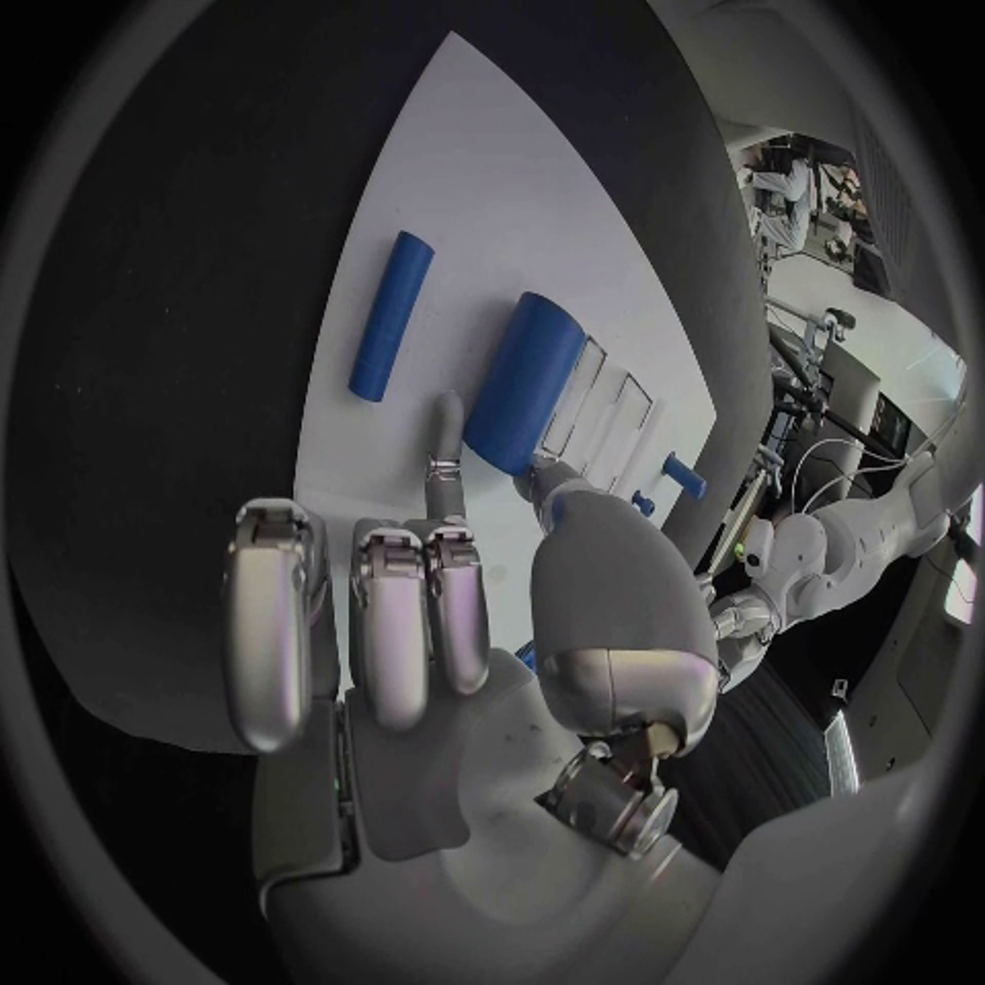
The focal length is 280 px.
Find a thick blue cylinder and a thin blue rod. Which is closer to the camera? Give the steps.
Thick blue cylinder: pixel (522, 380), depth ~ 10.9 cm
Thin blue rod: pixel (390, 314), depth ~ 8.5 cm
Compare the depths: 8.5 < 10.9
Answer: thin blue rod
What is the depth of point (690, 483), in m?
0.211
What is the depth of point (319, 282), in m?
0.083
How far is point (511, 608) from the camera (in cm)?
22.8
